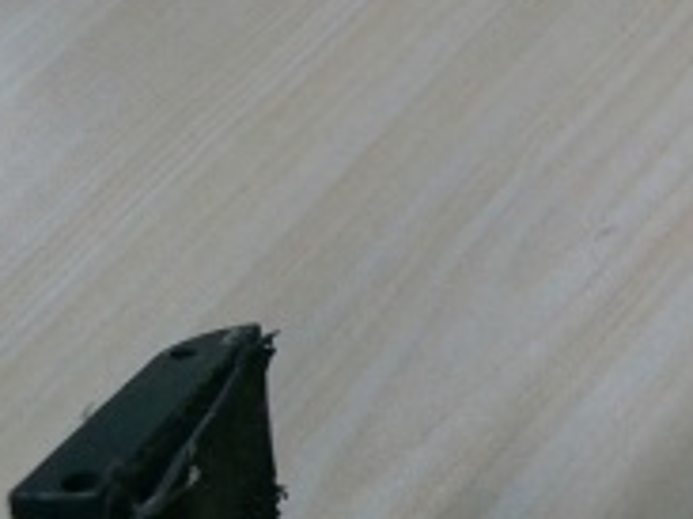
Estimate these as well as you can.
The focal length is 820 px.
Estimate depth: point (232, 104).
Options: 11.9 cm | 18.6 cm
18.6 cm
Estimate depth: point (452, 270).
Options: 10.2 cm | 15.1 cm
15.1 cm
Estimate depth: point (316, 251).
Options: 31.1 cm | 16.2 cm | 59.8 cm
16.2 cm
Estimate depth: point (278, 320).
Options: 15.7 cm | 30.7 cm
15.7 cm
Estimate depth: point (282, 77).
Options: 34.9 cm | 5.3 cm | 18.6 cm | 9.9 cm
18.6 cm
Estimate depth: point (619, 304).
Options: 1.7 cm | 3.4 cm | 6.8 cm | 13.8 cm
13.8 cm
